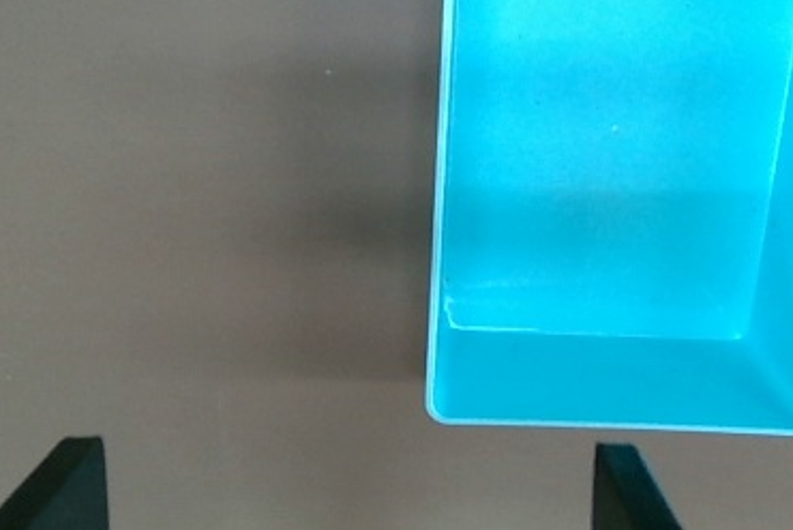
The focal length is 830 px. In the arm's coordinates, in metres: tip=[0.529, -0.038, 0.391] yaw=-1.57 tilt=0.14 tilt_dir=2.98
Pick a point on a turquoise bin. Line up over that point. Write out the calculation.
Turquoise bin: pixel (671, 41)
Spot straight below the gripper: (402, 102)
Error right in the image: about 0.173 m
Error up in the image: about 0.038 m
Image right, in the arm's axes = (cos(yaw), sin(yaw)) = (cos(-1.57), sin(-1.57)) = (0.001, -1.000)
Image up, in the arm's axes = (-sin(yaw), cos(yaw)) = (1.000, 0.001)
Move = error right * image right + error up * image up = 0.173 * (0.001, -1.000) + 0.038 * (1.000, 0.001) = (0.038, -0.173) m
Goal = tip + move = (0.529, -0.038) + (0.038, -0.173) = (0.567, -0.211) m
Length of the move = sqrt(0.038^2 + (-0.173)^2) = 0.177 m
Lined up to begin with (within 0.02 m)? 0.177 >= 0.02, so no
